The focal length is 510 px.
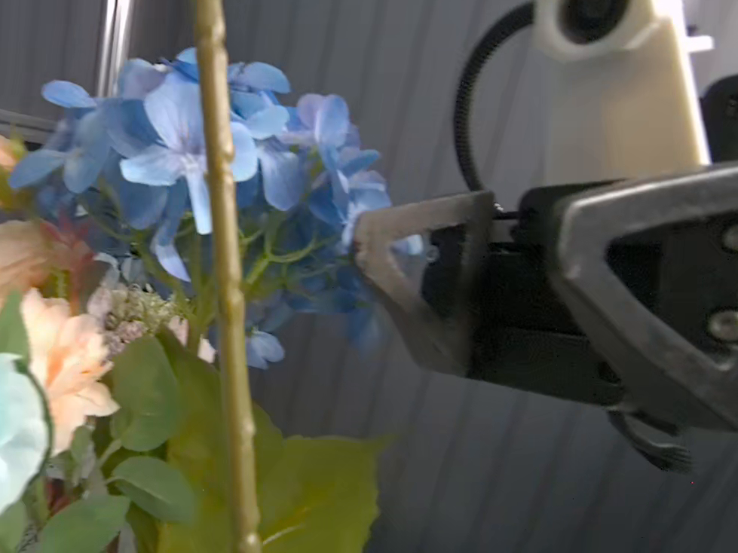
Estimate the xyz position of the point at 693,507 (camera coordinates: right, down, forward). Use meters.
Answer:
(0.359, 0.253, 0.687)

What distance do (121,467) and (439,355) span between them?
0.136 metres

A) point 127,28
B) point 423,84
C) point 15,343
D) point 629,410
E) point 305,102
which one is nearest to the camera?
point 15,343

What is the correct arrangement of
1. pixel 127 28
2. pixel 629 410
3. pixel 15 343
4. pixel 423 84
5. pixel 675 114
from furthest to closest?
1. pixel 127 28
2. pixel 423 84
3. pixel 675 114
4. pixel 629 410
5. pixel 15 343

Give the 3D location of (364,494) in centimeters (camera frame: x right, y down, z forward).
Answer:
(-0.4, 9.0, 22.5)

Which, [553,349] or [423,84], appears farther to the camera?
[423,84]

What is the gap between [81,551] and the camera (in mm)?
180

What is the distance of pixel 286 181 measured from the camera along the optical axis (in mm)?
209

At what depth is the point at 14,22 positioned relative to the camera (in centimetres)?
56.5

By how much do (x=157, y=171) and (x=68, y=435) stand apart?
0.094 m

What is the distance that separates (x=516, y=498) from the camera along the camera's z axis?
2.351 ft

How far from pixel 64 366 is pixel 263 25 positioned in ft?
2.112

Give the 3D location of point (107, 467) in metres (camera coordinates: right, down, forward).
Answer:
(-0.114, 0.079, 0.198)

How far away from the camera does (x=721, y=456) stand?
67.3cm

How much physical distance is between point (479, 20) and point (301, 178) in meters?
0.522

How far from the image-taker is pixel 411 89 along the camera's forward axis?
2.220 ft

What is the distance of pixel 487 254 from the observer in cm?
21.9

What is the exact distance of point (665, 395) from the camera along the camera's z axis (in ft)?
0.499

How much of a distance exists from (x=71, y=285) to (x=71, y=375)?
0.172 ft

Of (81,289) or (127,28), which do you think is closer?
(81,289)

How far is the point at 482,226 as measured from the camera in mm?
214

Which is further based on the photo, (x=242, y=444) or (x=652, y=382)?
(x=652, y=382)

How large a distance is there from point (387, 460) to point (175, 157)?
639mm
